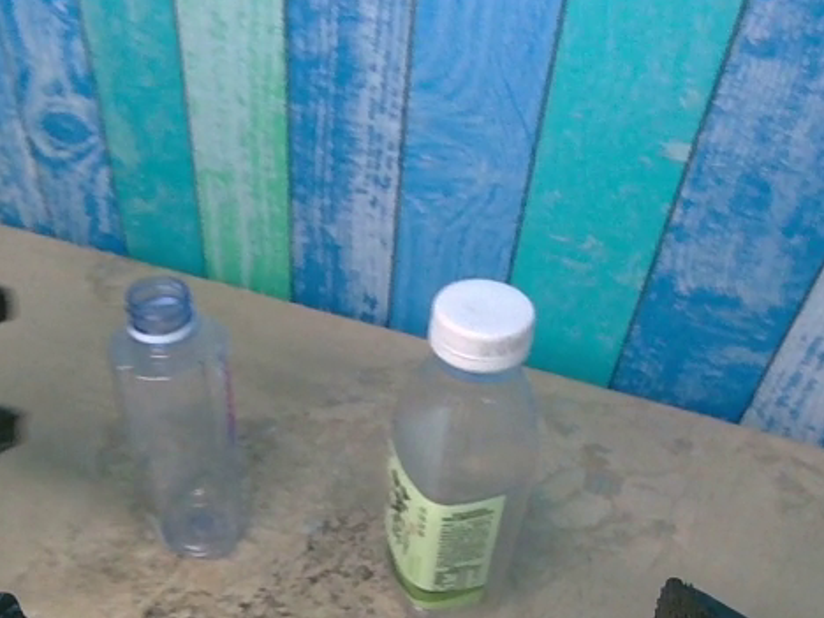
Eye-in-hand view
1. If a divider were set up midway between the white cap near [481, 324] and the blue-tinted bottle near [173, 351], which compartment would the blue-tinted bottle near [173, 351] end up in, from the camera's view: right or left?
left
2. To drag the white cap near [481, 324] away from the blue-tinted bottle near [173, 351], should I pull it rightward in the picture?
yes
